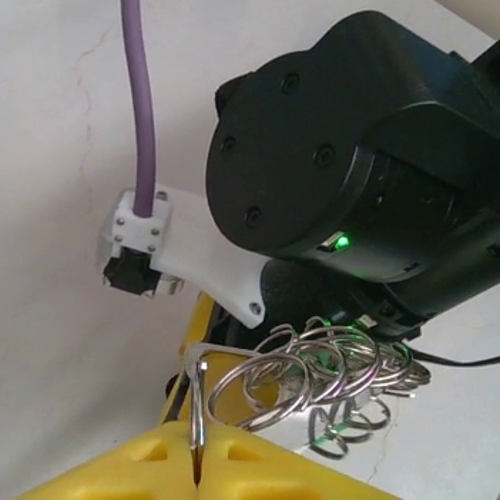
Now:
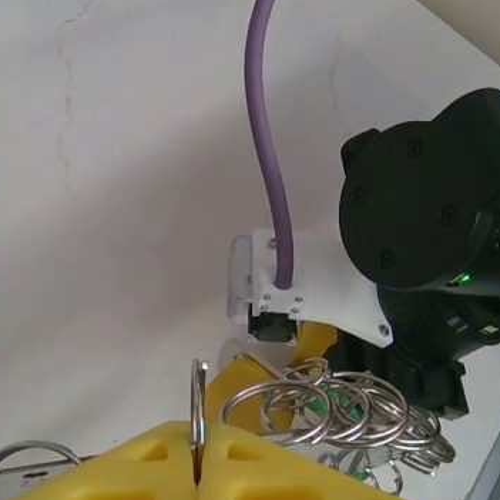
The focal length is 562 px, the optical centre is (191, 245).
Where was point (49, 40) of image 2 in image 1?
[69, 72]
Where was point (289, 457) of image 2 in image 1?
on the gripper
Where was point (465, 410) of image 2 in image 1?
moved
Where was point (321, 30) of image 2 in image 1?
hidden
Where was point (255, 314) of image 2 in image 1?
moved
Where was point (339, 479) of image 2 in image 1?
on the gripper
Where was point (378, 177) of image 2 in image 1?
moved
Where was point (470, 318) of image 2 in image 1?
moved
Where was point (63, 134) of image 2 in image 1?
[85, 161]
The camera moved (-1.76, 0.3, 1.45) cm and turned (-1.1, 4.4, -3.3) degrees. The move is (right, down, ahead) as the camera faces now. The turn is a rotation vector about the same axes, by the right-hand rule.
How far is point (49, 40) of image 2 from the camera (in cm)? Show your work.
In image 1: (69, 72)
Lens distortion: small
Corrected for the turn = (69, 72) rotated by (1.1, -4.4, 3.3) degrees = (33, 48)
Disparity in x = 33 - 49 = -16 px
Pixels from centre = 33 - 191 = -158 px
Depth = (focal length * move right - pixels from centre * move ahead) / disparity = (562 * (-1.76) - (-158) * 1.45) / (-16) = (-989.12 - (-229.1)) / (-16) = -760.02 / (-16) = 47.5 cm
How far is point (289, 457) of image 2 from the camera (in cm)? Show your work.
In image 1: it moves with the camera, so can't triangulate
Depth ≈ 7.8 cm
